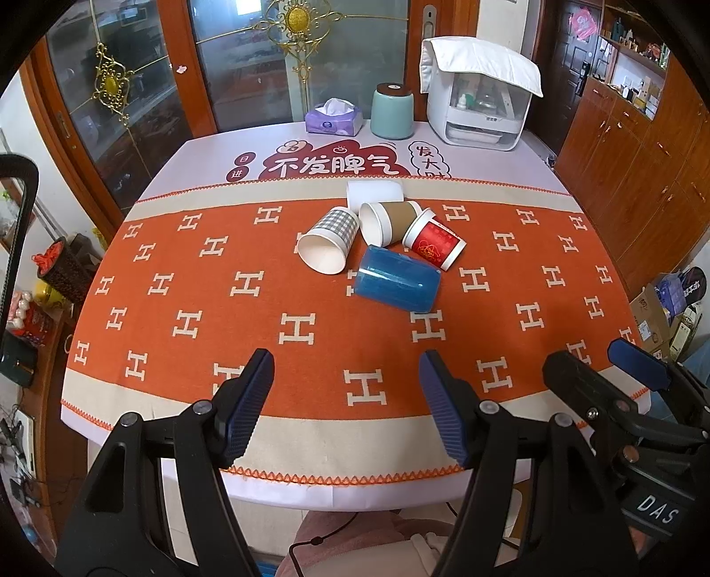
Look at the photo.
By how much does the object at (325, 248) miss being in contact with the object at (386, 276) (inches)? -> 1.2 inches
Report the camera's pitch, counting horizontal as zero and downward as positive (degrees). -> 58°
